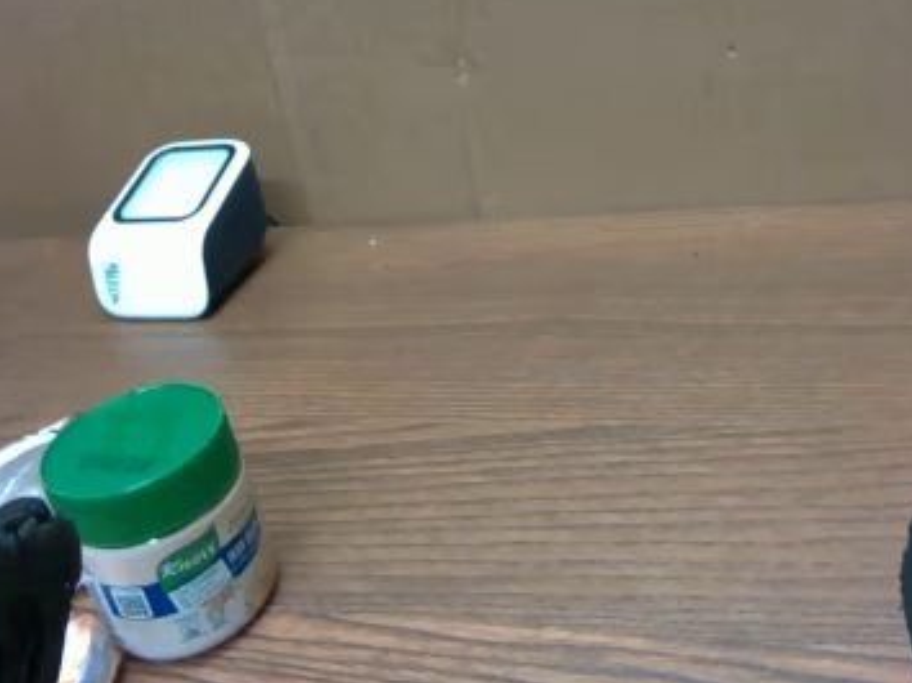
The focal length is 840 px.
the white barcode scanner located at 179,238 width estimate ... 12cm
